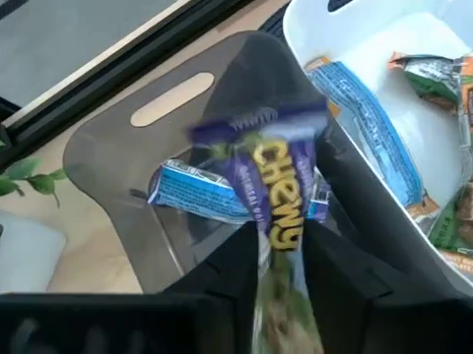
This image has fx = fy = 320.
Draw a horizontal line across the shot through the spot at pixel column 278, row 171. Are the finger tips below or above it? below
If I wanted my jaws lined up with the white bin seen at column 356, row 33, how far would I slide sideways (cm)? 6.3 centimeters right
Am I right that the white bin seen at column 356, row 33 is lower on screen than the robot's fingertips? no
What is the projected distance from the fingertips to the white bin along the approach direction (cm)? 15.0 centimeters
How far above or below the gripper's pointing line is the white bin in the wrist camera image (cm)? 7.6 centimeters up
